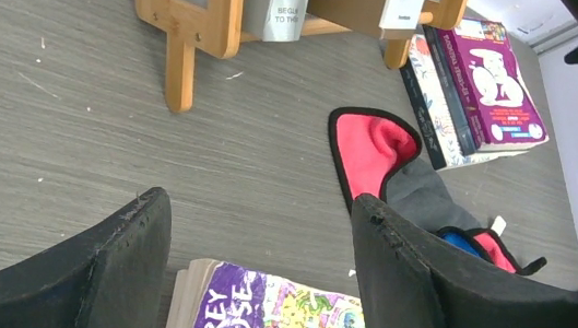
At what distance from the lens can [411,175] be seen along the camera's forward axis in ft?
1.932

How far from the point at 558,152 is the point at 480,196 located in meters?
0.302

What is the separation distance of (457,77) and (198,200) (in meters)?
0.421

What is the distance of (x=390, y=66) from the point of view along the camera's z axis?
2.135 feet

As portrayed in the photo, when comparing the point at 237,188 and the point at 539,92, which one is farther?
the point at 539,92

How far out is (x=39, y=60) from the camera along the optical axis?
37.8 cm

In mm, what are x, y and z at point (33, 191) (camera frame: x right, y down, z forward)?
(-193, 21, 347)

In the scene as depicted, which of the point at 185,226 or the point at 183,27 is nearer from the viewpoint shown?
the point at 183,27

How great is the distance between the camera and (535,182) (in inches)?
31.42

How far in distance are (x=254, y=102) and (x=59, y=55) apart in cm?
19.4

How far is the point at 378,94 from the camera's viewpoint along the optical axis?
62.6 centimetres

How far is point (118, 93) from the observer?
41.1 centimetres

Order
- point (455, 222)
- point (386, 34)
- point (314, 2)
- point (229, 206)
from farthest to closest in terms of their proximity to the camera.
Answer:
point (455, 222), point (229, 206), point (314, 2), point (386, 34)

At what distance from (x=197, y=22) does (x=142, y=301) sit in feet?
0.946

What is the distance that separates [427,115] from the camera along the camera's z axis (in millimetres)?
644

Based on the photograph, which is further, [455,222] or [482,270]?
[455,222]

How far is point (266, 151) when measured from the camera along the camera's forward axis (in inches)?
19.25

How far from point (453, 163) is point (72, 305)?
620 mm

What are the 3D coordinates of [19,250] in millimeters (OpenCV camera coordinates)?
(-194, 62, 331)

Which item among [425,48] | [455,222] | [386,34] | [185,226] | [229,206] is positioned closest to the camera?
[386,34]

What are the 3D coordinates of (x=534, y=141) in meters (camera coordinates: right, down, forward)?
(0.348, -0.032, 0.682)

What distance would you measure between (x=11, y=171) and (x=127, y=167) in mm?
88

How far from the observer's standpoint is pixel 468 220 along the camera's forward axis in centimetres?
61.3
